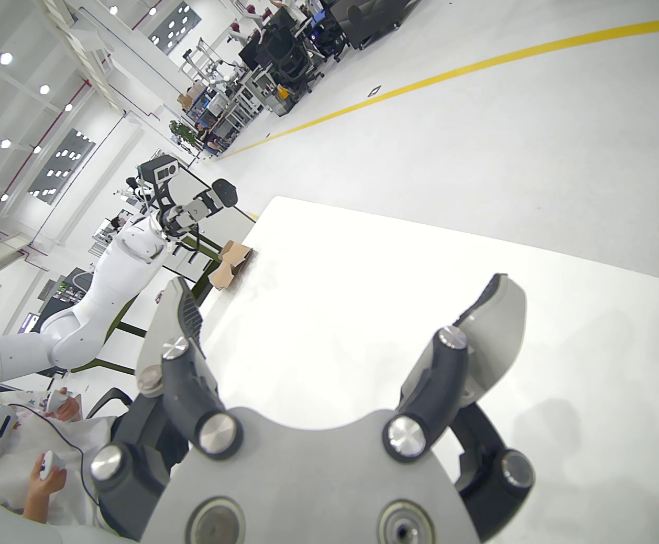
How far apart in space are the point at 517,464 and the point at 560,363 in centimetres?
20.1

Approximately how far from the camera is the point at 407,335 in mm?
310

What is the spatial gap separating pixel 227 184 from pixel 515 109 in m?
1.402

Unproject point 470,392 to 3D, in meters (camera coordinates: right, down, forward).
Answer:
(0.043, 0.037, 0.077)

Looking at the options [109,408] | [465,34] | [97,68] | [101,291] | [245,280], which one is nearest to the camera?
[101,291]

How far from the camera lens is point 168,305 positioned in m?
0.093

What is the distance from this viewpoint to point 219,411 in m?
0.063

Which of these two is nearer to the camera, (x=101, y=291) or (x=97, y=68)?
(x=101, y=291)

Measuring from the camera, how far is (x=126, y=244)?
0.499m

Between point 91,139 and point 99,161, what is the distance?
0.705 m

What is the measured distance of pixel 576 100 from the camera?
35.88 inches

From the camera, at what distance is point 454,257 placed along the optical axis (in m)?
0.311

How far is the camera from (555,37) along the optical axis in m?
1.116

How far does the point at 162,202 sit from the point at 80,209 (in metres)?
6.246

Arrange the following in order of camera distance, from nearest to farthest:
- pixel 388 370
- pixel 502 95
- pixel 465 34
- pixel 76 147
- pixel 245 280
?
pixel 388 370, pixel 245 280, pixel 502 95, pixel 465 34, pixel 76 147

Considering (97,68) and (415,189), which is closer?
(415,189)

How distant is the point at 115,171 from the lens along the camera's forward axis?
4828 millimetres

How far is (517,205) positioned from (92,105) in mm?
7800

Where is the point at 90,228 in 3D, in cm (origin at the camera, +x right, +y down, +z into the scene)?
(-473.9, -84.8, 459.8)

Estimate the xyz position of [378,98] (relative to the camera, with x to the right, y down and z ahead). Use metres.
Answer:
(0.438, -1.559, 2.112)

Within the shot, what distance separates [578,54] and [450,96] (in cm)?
65.4

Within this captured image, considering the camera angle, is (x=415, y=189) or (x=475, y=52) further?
(x=475, y=52)

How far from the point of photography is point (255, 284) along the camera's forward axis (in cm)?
63.4
